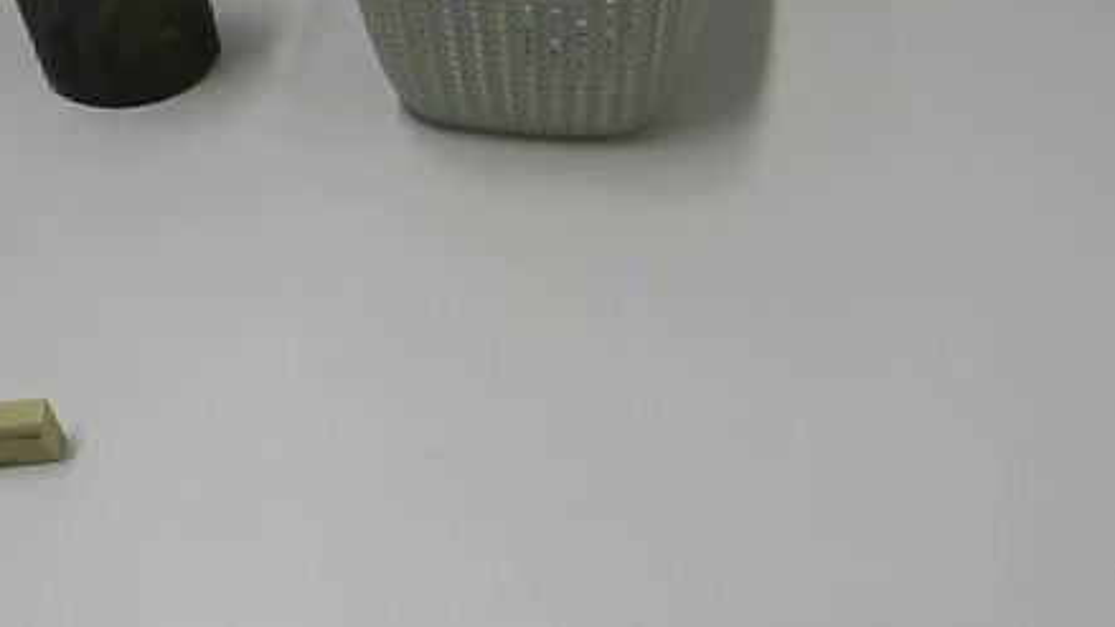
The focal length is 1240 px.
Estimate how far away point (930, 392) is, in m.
0.44
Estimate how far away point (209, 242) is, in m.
0.49
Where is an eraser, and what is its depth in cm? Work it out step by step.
Position in the image: (6, 430)
Edge pixels: (3, 401), (10, 466)
Span in pixels = sqrt((10 - 3)^2 + (466 - 401)^2) = 65 px
Physical span: about 2.3 cm
Distance from the camera = focal length * physical span / span in pixels = 1240 * 2.3 / 65 = 43.9 cm
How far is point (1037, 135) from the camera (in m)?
0.52
